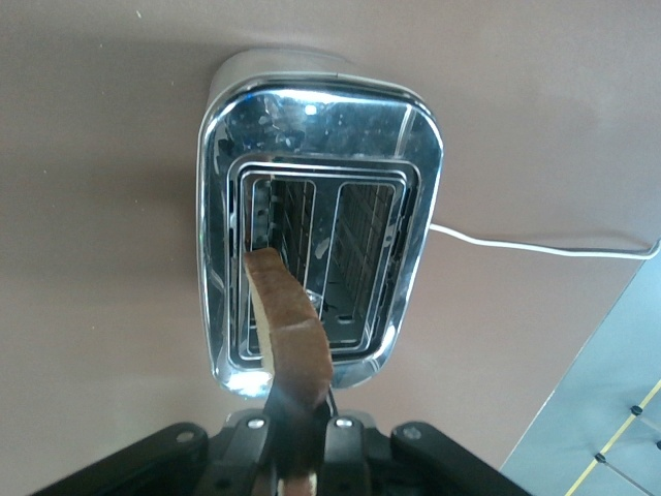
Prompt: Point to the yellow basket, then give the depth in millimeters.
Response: not in this picture

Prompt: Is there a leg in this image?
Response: no

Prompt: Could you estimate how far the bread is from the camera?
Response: ~157 mm

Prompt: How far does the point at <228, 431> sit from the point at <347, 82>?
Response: ~187 mm

